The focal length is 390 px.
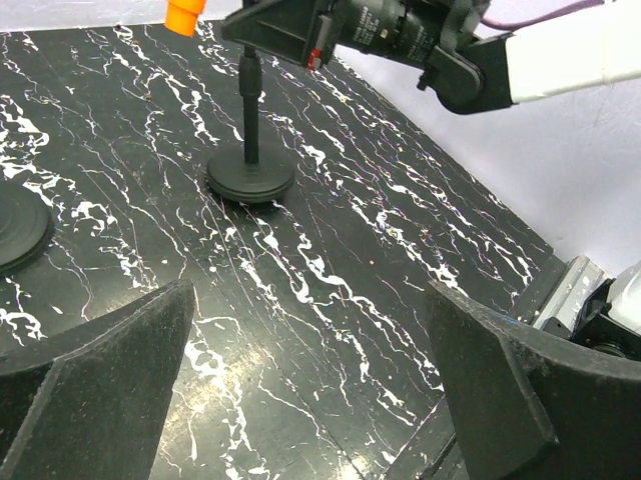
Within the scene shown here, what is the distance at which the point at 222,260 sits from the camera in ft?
1.395

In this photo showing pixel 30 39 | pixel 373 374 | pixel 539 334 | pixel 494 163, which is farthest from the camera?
pixel 494 163

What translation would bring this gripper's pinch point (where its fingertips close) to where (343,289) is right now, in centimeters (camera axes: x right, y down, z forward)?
(3.7, 3.6, 30.9)

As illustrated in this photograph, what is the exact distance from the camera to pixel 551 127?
604 mm

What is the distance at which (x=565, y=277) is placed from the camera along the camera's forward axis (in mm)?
623

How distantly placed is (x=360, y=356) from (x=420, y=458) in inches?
4.35

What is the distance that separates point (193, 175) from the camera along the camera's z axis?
48.2 centimetres

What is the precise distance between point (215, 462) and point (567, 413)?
311mm

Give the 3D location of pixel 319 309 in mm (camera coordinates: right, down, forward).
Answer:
(8, 73, 431)

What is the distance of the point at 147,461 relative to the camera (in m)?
0.110

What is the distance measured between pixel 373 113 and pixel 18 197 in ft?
1.810

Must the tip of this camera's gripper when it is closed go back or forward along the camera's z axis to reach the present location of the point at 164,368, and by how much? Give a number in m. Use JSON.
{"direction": "back", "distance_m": 0.027}

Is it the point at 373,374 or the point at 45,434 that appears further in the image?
the point at 373,374

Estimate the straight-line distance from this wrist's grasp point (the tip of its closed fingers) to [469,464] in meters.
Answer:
0.075

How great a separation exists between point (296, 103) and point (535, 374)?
631 millimetres

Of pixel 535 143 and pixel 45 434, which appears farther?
pixel 535 143

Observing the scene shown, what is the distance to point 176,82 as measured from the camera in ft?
1.888

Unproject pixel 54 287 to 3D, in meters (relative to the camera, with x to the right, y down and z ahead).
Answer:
(-0.233, 0.040, 0.350)

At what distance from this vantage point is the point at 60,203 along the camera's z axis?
0.399 m

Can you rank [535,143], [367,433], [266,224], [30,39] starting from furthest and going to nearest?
[535,143]
[30,39]
[266,224]
[367,433]

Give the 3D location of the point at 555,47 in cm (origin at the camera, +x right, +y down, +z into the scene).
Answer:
(18.7, -15.1, 29.9)

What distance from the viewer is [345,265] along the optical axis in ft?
1.573

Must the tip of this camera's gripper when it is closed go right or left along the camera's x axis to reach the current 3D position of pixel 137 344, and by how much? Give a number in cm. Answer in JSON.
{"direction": "left", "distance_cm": 4.4}

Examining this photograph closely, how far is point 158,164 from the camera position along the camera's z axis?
1.552 ft

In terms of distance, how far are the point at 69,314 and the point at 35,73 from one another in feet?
1.135

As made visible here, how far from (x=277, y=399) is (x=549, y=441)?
12.41 inches

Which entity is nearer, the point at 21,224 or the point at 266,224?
the point at 21,224
